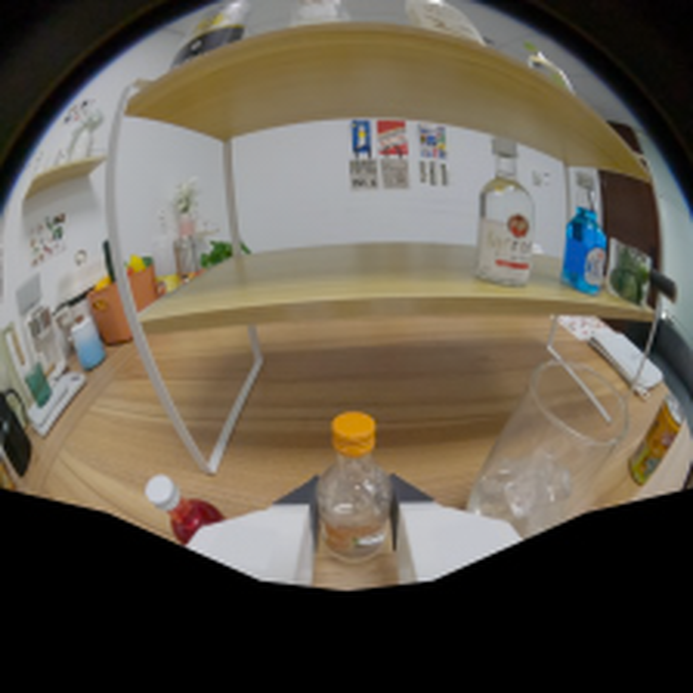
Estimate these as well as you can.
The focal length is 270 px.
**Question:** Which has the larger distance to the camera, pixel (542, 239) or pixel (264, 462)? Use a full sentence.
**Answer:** Of pixel (542, 239) and pixel (264, 462), the one sitting further away is pixel (542, 239).

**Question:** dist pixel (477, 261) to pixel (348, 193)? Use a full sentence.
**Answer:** The Euclidean distance from pixel (477, 261) to pixel (348, 193) measures 179.4 cm.

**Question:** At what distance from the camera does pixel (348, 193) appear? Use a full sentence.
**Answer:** The distance from the camera to pixel (348, 193) comes out to 163.5 cm.

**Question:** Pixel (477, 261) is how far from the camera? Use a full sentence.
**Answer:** The depth of pixel (477, 261) is 15.1 cm.

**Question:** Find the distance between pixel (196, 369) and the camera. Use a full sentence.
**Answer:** Measured from the camera, pixel (196, 369) is 37.5 cm away.

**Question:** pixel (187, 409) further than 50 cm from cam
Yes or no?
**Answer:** No.

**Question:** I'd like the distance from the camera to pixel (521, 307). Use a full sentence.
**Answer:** The scene depth at pixel (521, 307) is 12.8 cm.

